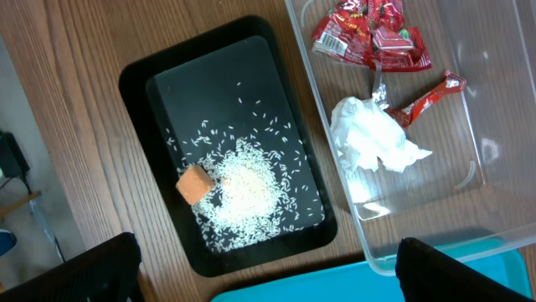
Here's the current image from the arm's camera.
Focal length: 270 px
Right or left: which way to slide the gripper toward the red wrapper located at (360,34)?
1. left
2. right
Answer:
2
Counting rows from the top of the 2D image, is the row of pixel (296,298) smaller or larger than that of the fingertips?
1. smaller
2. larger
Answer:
2
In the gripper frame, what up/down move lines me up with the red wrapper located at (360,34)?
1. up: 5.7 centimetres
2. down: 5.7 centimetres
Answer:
1
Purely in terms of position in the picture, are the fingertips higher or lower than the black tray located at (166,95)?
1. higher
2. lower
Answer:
2
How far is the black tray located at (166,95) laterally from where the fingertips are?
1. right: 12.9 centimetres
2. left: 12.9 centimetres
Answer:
2
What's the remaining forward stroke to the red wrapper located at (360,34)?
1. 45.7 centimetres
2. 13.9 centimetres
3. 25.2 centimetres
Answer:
3
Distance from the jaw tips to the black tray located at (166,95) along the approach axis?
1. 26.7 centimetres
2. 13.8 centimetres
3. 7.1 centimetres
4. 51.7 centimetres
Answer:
1
